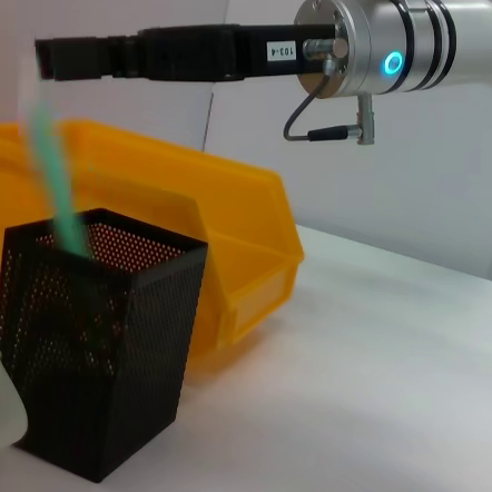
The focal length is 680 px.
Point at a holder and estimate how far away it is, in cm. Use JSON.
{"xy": [95, 347], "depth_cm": 31.6}
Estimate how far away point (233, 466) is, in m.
0.366
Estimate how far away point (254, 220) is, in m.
0.541
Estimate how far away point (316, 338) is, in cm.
54.5
